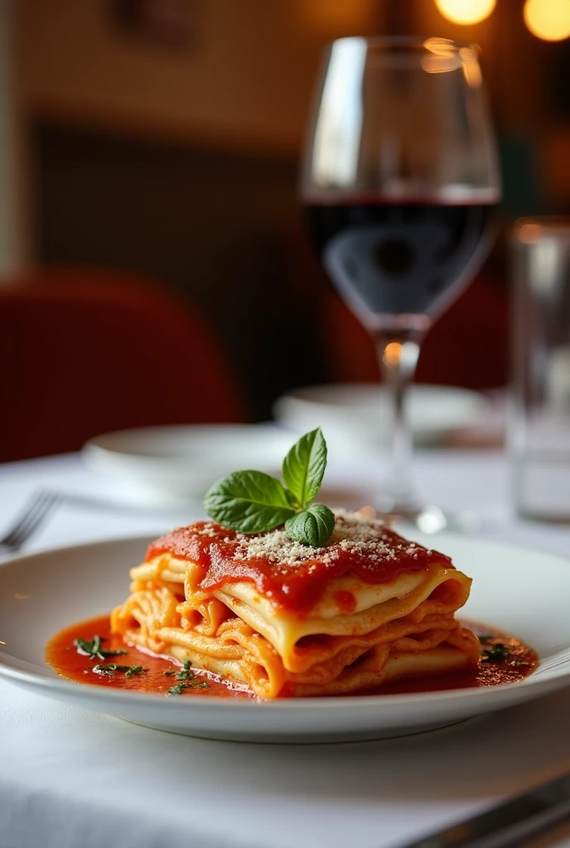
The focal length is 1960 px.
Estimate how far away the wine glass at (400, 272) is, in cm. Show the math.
Edges: (452, 43), (381, 510)
Real size ≈ 21.3 cm
Size in pixels = √((452 - 381)² + (510 - 43)²) = 472 px
Depth = focal length · real size / size in pixels = 1960 · 21.3 / 472 = 88.4 cm
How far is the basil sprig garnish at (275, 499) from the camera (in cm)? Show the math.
Edges: (206, 511), (332, 511)
Real size ≈ 4.2 cm
Size in pixels = 332 - 206 = 126 px
Depth = focal length · real size / size in pixels = 1960 · 4.2 / 126 = 65.3 cm
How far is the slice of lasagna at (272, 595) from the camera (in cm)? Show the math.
Edges: (110, 618), (471, 588)
Real size ≈ 11.7 cm
Size in pixels = √((471 - 110)² + (618 - 588)²) = 362 px
Depth = focal length · real size / size in pixels = 1960 · 11.7 / 362 = 63.3 cm
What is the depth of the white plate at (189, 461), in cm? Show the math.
Edges: (83, 449), (293, 444)
Real size ≈ 9.9 cm
Size in pixels = √((293 - 83)² + (449 - 444)²) = 210 px
Depth = focal length · real size / size in pixels = 1960 · 9.9 / 210 = 92.4 cm
